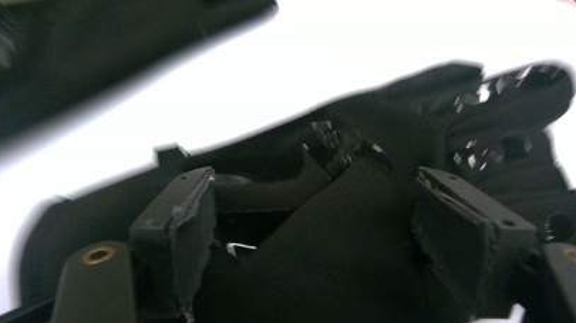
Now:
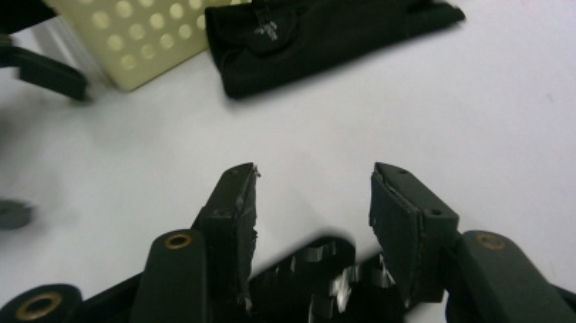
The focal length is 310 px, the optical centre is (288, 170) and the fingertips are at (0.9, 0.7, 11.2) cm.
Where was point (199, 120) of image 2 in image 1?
out of view
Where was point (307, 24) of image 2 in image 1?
[60, 36]
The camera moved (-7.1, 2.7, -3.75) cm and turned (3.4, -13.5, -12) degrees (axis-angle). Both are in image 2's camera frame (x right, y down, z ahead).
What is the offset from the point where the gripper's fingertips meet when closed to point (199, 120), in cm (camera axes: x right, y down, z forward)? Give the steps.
In image 1: out of view, so can't triangulate
Estimated depth ≈ 20.4 cm
Right of the camera = (x - centre x) × depth / focal length = (199 - 288) × 20.4 / 310 = -5.9 cm
Down from the camera = (y - centre y) × depth / focal length = (120 - 170) × 20.4 / 310 = -3.3 cm
From the fingertips = (right, down, depth) - fingertips = (-5.9, -3.3, 20.4) - (0.9, 0.7, 11.2) = (-6.8, -4.0, 9.2) cm
Between the fingers? no
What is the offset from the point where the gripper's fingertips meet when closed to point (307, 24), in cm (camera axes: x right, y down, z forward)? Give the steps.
In image 1: (60, 36)
Lens distortion: small
Corrected for the turn = (60, 36) rotated by (-3.4, 13.5, 12) degrees = (186, 40)
Disparity in x = 186 - 307 = -121 px
Pixels from centre = 186 - 288 = -102 px
Depth = (focal length × move right - pixels from centre × move ahead) / disparity = (310 × (-7.1) - (-102) × (-3.75)) / (-121) = (-2201 - 382.5) / (-121) = -2583.5 / (-121) = 21.4 cm
Right of the camera = (x - centre x) × depth / focal length = (307 - 288) × 21.4 / 310 = 1.3 cm
Down from the camera = (y - centre y) × depth / focal length = (24 - 170) × 21.4 / 310 = -10.1 cm
From the fingertips = (right, down, depth) - fingertips = (1.3, -10.1, 21.4) - (0.9, 0.7, 11.2) = (0.4, -10.8, 10.2) cm
Between the fingers? no
